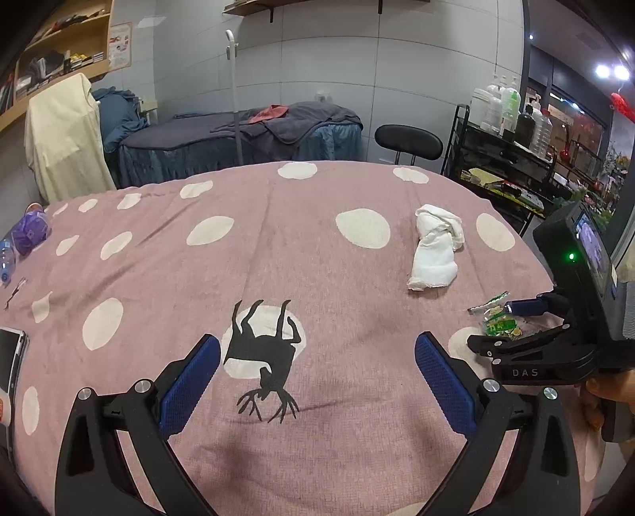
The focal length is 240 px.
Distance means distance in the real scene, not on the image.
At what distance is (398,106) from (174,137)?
1147 mm

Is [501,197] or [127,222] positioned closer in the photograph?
[127,222]

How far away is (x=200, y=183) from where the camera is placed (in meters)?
0.422

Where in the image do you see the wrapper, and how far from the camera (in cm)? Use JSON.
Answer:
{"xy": [494, 318], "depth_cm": 19.8}

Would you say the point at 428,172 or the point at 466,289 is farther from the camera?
the point at 428,172

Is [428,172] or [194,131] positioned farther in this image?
[194,131]

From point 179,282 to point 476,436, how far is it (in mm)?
268

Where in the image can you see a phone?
(10, 357)

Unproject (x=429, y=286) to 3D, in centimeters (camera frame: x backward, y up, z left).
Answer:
(-23.8, -2.1, -11.6)

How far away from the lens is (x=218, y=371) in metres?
0.154

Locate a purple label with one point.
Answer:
[24,238]

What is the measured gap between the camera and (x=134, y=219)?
1.164 feet

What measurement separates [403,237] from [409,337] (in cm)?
13.1

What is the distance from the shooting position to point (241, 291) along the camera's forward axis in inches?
8.48

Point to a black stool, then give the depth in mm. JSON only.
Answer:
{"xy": [409, 141], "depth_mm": 920}

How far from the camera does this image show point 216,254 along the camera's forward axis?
25.9 cm

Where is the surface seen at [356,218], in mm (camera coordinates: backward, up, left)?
(-298, 60, -47)

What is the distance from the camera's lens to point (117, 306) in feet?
0.667

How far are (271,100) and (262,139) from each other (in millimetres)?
907

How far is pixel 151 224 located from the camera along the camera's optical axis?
33.0cm

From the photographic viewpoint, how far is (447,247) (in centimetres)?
26.2
